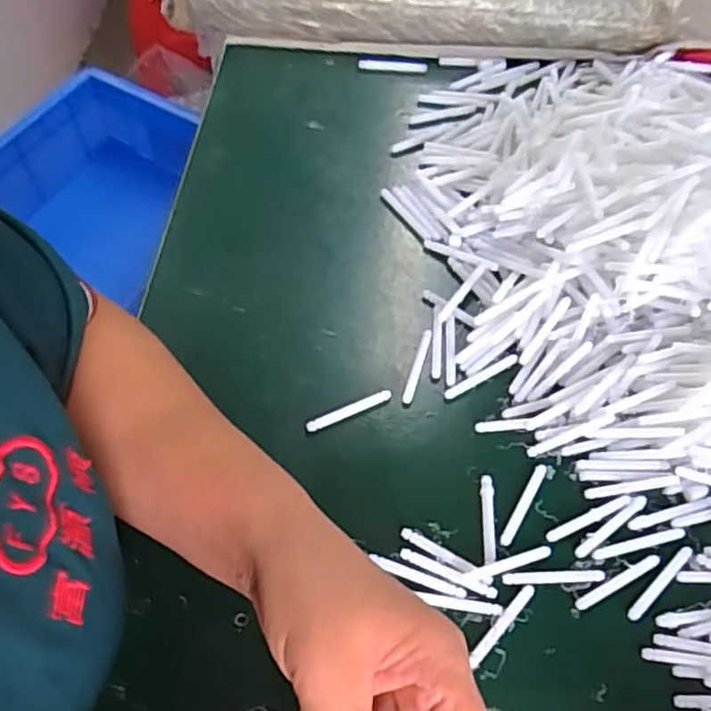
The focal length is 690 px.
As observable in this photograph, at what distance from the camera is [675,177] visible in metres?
0.49

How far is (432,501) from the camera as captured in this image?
408mm

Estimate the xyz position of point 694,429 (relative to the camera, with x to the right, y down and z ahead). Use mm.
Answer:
(213, 49, 420)

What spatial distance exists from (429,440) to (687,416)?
0.535ft

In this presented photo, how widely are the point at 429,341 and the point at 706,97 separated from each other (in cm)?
32.9

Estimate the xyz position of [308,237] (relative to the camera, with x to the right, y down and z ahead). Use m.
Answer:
(-0.033, -0.081, 0.527)

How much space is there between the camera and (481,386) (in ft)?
1.50

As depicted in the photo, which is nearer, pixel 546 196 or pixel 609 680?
pixel 609 680

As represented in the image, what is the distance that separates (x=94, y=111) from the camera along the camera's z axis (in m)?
0.99

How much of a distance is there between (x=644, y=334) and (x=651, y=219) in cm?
7.8

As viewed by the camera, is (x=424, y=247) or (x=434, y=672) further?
(x=424, y=247)

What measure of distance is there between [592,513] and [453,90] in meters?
0.39

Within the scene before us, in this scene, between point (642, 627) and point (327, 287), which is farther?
point (327, 287)

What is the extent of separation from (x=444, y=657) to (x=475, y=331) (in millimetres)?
274

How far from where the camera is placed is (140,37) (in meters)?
1.52

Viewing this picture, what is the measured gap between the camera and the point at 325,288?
19.80 inches

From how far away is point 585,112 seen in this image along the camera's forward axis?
569 mm

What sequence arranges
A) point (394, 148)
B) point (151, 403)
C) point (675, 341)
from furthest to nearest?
point (394, 148) > point (675, 341) > point (151, 403)

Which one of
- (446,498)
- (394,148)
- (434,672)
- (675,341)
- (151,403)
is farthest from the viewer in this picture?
(394,148)

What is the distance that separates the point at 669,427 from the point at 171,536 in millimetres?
307

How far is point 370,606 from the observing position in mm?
244

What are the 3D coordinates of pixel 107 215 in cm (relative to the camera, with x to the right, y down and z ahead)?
(-33.5, -17.7, 98.5)

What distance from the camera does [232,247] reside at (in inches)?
20.49
